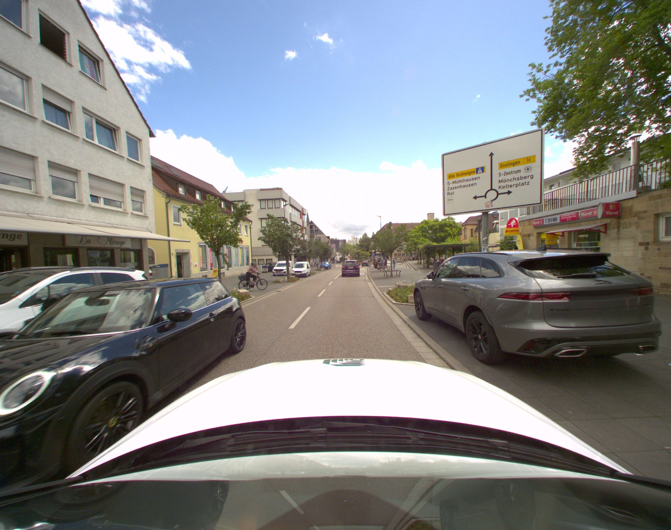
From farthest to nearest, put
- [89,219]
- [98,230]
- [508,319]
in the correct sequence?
[89,219], [98,230], [508,319]

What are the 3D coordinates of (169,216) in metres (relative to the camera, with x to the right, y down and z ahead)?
(-14.11, -3.80, 20.79)

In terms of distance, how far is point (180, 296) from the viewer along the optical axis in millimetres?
3906

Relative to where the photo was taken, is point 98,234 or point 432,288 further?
point 98,234

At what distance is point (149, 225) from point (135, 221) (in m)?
0.92

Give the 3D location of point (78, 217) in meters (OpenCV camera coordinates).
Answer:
(-10.39, -1.80, 9.98)

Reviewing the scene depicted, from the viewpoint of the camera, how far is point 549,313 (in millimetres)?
2958

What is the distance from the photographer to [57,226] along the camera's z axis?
8220 mm

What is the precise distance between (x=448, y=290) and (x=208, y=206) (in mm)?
9364

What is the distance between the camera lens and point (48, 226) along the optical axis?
8005mm

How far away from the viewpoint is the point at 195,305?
3.77 m

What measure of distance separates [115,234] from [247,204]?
15.4 feet

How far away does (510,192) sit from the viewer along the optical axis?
279 inches

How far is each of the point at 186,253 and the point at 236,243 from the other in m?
14.4

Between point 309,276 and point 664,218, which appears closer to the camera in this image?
point 664,218

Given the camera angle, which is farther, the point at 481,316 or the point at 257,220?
the point at 257,220

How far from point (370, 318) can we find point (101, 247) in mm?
12648

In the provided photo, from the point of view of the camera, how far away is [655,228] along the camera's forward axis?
7.99m

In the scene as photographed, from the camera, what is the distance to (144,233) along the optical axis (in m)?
12.3

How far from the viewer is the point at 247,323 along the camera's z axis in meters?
4.95

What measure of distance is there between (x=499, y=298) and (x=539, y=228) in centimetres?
1324

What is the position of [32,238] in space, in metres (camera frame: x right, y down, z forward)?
(-10.87, -0.87, 8.87)

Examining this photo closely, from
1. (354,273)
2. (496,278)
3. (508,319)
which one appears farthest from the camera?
(354,273)
